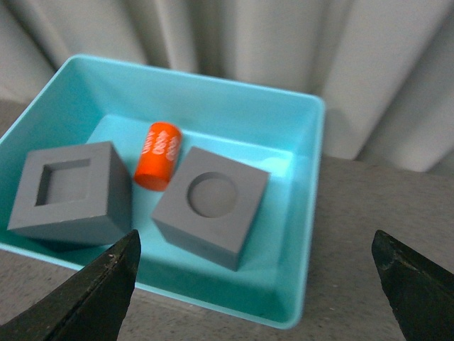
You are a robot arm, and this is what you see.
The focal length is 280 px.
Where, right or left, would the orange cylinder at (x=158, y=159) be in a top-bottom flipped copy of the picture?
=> left
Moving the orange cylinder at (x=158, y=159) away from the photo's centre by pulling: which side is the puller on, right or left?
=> left
